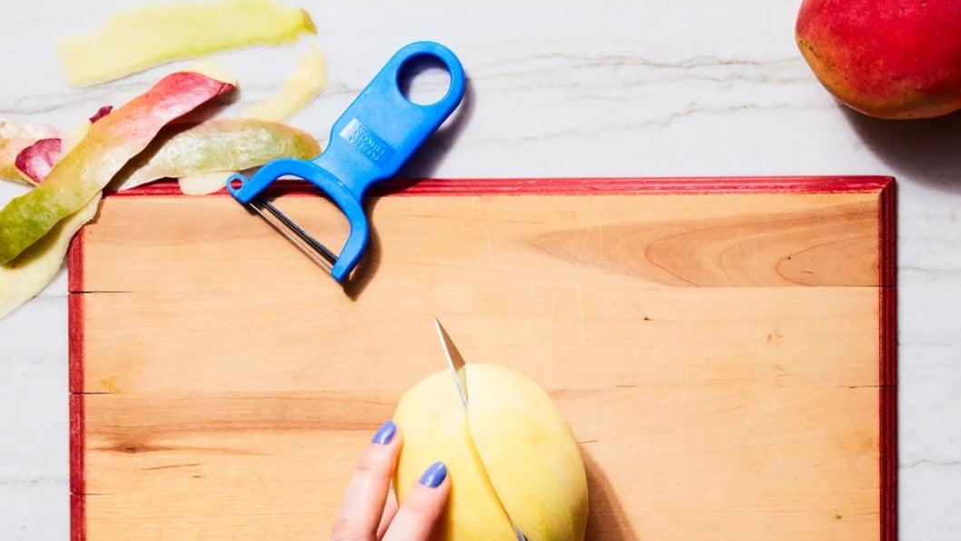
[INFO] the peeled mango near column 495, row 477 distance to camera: 476 mm
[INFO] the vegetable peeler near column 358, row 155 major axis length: 110 mm
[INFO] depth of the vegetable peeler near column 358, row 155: 545 mm
